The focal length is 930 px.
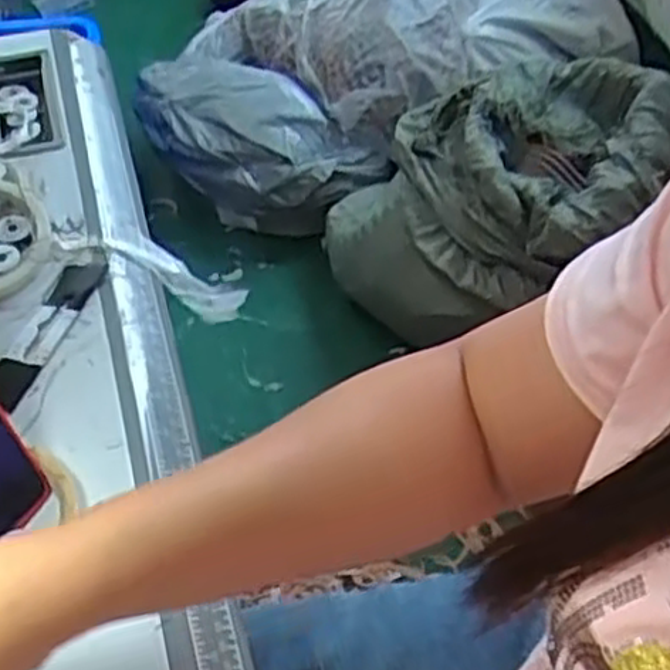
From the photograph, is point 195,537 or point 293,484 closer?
point 195,537

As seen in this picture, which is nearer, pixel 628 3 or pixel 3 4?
pixel 628 3

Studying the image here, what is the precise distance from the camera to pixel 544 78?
1.303m

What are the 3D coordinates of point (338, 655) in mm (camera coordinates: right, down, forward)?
(2, 186, 535)

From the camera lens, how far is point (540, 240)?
1.155 meters

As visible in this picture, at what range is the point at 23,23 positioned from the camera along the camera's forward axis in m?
1.722

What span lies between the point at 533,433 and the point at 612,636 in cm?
14.3

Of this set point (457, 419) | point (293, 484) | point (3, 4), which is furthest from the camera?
point (3, 4)

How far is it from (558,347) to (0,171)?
40.3 centimetres

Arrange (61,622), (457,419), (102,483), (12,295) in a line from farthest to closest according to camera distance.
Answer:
(12,295) → (102,483) → (457,419) → (61,622)

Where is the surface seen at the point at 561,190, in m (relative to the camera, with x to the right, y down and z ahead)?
(0.283, -0.180, 1.164)

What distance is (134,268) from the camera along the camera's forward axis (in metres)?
0.574

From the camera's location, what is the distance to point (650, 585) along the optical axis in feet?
0.856

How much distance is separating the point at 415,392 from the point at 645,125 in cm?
88.0

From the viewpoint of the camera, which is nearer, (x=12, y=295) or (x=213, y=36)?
(x=12, y=295)

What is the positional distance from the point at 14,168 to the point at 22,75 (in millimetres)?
109

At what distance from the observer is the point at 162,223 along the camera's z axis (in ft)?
5.539

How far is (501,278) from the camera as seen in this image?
1225 mm

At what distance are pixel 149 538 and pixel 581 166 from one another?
1.123 meters

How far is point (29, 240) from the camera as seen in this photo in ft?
1.843

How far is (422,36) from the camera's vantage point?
4.891 feet

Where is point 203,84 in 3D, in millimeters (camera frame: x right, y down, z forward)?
(-221, -421, 1560)

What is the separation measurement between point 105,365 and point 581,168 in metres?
0.954
